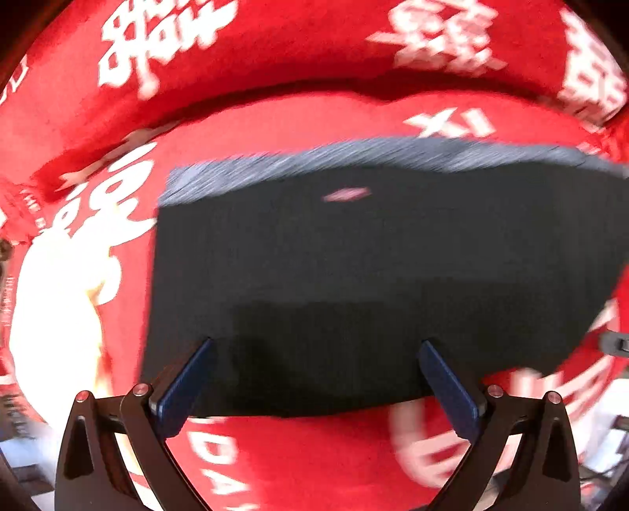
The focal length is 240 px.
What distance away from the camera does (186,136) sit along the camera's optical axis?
243 mm

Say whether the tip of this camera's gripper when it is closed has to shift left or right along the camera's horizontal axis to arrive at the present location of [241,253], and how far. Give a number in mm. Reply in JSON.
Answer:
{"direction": "left", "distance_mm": 48}

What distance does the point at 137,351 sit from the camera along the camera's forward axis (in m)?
0.161

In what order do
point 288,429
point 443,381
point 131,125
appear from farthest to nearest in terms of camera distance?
point 131,125, point 288,429, point 443,381

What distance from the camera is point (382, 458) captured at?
127 millimetres

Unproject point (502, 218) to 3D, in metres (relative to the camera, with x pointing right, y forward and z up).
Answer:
(0.150, 0.149, 0.039)

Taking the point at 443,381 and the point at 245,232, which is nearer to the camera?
the point at 443,381

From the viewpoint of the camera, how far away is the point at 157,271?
155mm

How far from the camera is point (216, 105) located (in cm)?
24.9

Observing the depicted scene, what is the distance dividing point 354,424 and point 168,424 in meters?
0.119

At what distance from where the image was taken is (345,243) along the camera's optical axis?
0.157m

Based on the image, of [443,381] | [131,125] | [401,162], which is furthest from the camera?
[131,125]

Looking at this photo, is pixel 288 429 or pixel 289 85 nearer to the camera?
pixel 288 429

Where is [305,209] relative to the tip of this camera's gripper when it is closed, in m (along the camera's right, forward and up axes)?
(-0.007, 0.029, 0.074)

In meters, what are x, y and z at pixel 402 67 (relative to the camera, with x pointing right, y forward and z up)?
(0.106, 0.207, 0.245)

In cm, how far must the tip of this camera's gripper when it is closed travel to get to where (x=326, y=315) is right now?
2.0

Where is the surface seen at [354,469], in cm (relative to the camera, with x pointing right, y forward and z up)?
(2.8, 12.6, -14.4)

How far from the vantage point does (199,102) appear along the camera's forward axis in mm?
236

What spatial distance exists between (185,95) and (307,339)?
307 mm

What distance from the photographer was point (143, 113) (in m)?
0.210

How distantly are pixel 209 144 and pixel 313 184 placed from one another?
0.516 ft

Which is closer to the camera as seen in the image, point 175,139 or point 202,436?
point 202,436

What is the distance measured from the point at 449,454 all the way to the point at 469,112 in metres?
0.367

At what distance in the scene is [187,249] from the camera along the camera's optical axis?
0.157 m

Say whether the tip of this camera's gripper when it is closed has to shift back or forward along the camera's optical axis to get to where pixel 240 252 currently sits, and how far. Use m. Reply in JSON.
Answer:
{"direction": "forward", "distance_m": 0.023}

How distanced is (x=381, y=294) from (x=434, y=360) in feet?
0.206

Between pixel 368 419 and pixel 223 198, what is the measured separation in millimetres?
186
